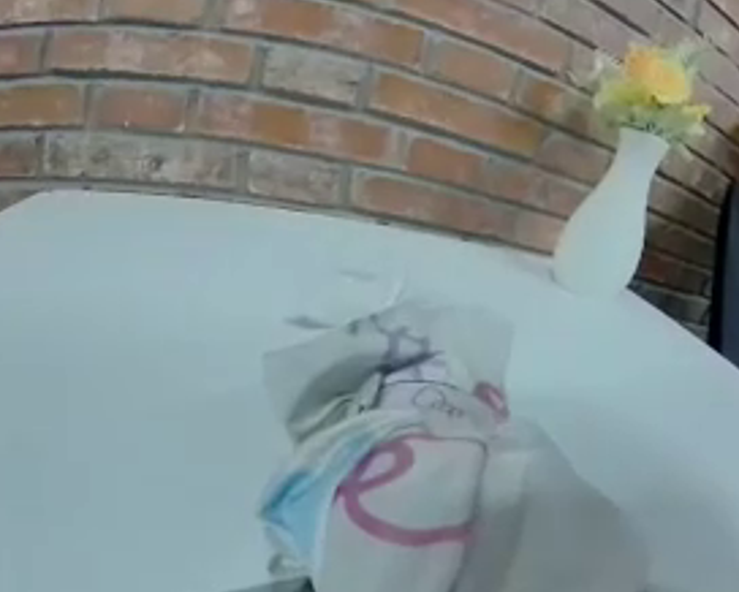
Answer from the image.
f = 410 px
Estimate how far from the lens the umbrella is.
I'd need a view that shows the umbrella, and this one doesn't.
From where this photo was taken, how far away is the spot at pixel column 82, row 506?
Depth: 12.8 cm.
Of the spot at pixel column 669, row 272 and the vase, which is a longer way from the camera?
The spot at pixel column 669, row 272 is deeper.
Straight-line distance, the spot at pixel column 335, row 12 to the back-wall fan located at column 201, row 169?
This photo doesn't show any back-wall fan.
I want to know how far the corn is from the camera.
I can't spot any corn.
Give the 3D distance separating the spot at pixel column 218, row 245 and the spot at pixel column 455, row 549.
They're about 35.1 cm apart.
